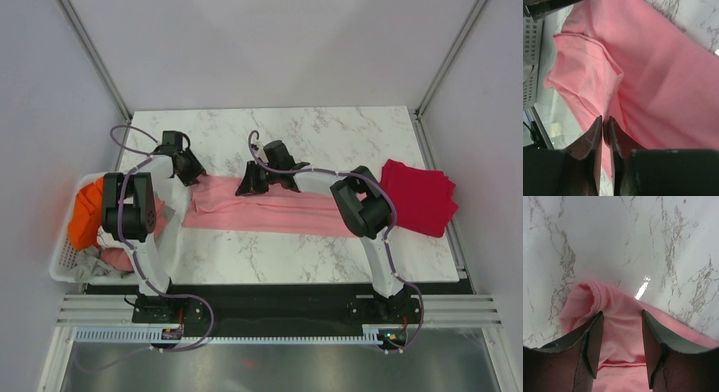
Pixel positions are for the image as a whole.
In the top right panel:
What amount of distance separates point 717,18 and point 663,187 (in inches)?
4.90

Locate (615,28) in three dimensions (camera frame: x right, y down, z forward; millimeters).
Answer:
(-6, -71, 164)

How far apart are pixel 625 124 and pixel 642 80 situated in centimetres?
5.5

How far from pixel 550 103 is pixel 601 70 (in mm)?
234

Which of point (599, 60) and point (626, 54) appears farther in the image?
point (599, 60)

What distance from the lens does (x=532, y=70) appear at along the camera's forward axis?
0.944ft

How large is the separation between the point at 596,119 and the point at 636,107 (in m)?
0.05

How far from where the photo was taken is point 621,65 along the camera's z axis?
17.2 cm

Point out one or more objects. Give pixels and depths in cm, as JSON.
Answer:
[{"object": "pink cloth", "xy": [673, 81], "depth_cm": 13.9}]

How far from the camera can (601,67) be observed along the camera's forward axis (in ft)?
0.61

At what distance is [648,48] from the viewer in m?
0.15

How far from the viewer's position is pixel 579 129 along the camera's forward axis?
283 mm

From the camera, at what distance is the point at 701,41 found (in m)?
0.12

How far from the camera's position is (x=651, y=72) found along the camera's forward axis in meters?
0.15

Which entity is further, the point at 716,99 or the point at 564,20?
the point at 564,20

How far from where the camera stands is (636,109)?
17.0 cm

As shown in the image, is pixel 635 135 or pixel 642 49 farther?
pixel 635 135

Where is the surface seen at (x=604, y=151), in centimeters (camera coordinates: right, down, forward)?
(-2.3, 7.6, 22.2)
